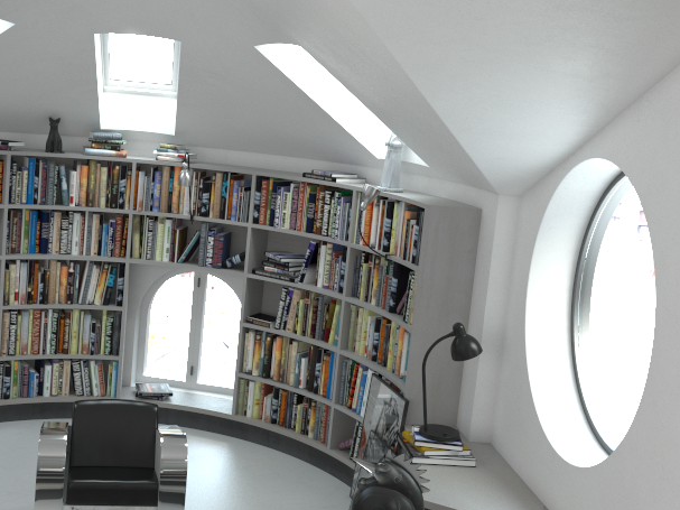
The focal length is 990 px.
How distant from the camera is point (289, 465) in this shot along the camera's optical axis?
7181mm

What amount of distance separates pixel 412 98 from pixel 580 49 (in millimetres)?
943

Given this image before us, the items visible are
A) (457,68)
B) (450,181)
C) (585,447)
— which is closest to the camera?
(457,68)

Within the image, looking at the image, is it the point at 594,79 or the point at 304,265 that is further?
the point at 304,265

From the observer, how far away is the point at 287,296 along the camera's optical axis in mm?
7338

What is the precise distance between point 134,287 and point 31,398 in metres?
1.18

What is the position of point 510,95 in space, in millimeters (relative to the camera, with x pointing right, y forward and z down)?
(745, 4422, -700)

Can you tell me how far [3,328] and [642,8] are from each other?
5295mm

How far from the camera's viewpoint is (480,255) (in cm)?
605

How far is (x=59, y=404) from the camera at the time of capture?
7.57m

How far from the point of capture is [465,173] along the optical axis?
5935mm

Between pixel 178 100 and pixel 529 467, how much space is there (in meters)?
3.59

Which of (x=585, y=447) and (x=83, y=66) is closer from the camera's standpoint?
(x=585, y=447)

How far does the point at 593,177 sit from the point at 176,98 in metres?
3.58

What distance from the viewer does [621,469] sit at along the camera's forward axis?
437cm

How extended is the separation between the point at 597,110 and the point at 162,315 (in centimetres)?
2723

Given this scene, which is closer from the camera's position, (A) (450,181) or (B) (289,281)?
(A) (450,181)

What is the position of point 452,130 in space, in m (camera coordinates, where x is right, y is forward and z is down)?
(0.54, 4.83, -0.60)

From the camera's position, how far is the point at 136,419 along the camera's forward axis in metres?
5.90

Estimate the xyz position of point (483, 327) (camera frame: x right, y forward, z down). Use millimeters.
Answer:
(832, 5900, 424)

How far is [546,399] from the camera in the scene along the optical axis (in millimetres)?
5416

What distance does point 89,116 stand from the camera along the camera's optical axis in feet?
24.0

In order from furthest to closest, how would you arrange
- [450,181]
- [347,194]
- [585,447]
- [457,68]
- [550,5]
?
1. [347,194]
2. [450,181]
3. [585,447]
4. [457,68]
5. [550,5]
